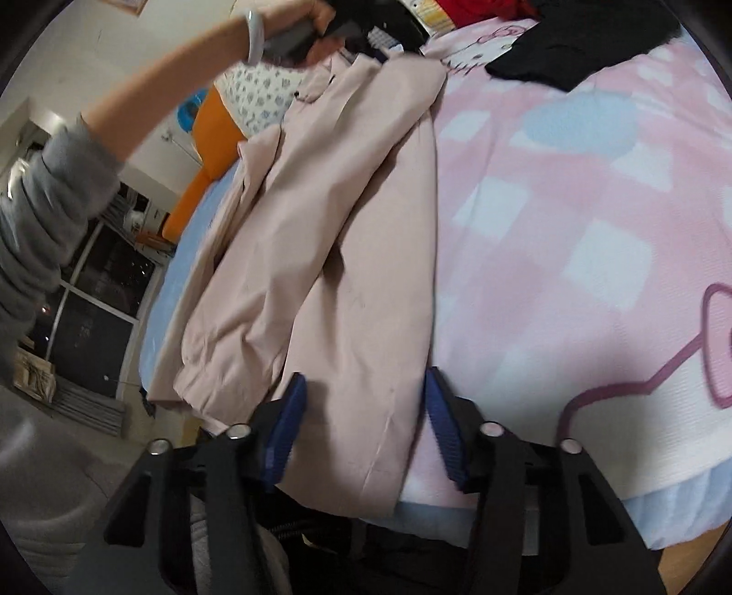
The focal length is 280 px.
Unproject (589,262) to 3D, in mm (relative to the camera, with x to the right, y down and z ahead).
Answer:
(93, -18, 89)

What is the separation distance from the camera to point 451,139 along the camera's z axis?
16.9 centimetres

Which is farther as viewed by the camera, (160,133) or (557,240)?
(160,133)

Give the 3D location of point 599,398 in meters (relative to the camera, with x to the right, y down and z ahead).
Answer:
(0.084, 0.034, 0.071)

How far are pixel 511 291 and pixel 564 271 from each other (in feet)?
0.086

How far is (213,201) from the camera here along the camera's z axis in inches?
40.89

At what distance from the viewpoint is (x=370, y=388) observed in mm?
122

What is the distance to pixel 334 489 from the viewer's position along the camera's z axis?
10.4 centimetres

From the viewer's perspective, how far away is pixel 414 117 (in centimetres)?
18.3

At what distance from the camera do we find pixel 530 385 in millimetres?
91

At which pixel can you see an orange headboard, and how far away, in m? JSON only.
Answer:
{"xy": [211, 151], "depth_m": 1.142}

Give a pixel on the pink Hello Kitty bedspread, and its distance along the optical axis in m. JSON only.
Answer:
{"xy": [571, 228], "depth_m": 0.099}

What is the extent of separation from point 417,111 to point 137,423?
334.3 cm

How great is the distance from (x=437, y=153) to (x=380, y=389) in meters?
0.159

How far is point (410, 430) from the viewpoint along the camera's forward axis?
11.0cm

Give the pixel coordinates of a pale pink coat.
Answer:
(320, 256)

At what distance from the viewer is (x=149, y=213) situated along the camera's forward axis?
164.1 centimetres

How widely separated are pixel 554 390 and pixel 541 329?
2.4 cm

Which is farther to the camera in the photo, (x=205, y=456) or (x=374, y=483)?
(x=374, y=483)

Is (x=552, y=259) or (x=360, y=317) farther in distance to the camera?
(x=360, y=317)
